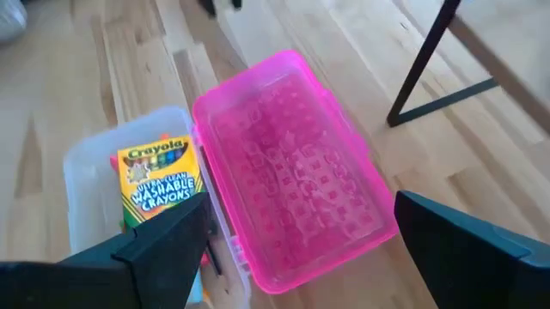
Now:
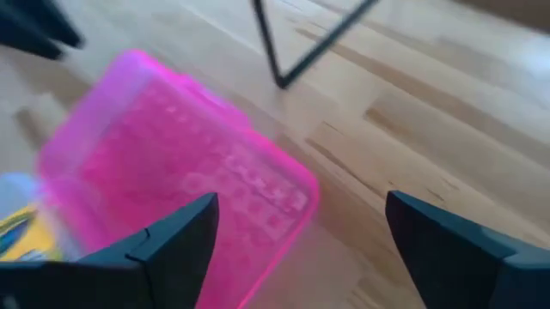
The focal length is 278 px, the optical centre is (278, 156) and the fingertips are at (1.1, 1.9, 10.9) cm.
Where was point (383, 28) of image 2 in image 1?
[494, 110]
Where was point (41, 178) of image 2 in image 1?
[193, 120]
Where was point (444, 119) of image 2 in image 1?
[512, 212]
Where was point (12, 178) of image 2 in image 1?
[180, 111]
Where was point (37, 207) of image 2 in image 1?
[189, 140]
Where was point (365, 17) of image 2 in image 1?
[481, 92]
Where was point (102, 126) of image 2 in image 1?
[242, 95]
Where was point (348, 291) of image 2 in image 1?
[384, 300]
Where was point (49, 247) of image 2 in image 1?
[195, 174]
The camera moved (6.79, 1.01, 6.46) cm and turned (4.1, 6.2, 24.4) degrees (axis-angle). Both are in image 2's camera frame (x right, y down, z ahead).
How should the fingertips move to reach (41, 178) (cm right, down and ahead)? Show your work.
Match in image 1: (193, 120)
Lens distortion: small
With the camera's turn undone = (193, 120) rotated by (-4.1, -6.2, -24.4) degrees = (156, 185)
Parallax in x = 156 - 41 = 115 px
Pixels from centre = 156 - 278 = -122 px
Depth = (focal length · move right - pixels from centre · move ahead) / parallax = (278 · 6.79 - (-122) · 6.46) / 115 = (1887.62 - (-788.12)) / 115 = 2675.74 / 115 = 23.3 cm
Right of the camera ≈ -20.1 cm
Down from the camera ≈ 1.9 cm
From the fingertips = (right, down, depth) - fingertips = (-20.1, 1.9, 23.3) - (1.1, 1.9, 10.9) = (-21.2, 0.0, 12.4) cm
Is that point where the fingertips would close? no
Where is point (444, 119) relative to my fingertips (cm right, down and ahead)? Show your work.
Match in image 1: (512, 212)
Lens distortion: small
With the camera's turn undone = (512, 212) rotated by (-4.1, -6.2, -24.4) degrees = (472, 138)
Parallax in x = 472 - 444 = 28 px
Pixels from centre = 472 - 278 = 194 px
Depth = (focal length · move right - pixels from centre · move ahead) / parallax = (278 · 6.79 - 194 · 6.46) / 28 = (1887.62 - 1253.24) / 28 = 634.38 / 28 = 22.7 cm
Right of the camera = (x - centre x) · depth / focal length = (444 - 278) · 22.7 / 278 = 13.6 cm
Down from the camera = (y - centre y) · depth / focal length = (119 - 156) · 22.7 / 278 = -3.0 cm
From the fingertips = (right, down, depth) - fingertips = (13.6, -3.0, 22.7) - (1.1, 1.9, 10.9) = (12.5, -4.9, 11.8) cm
Is that point where the fingertips would close? no
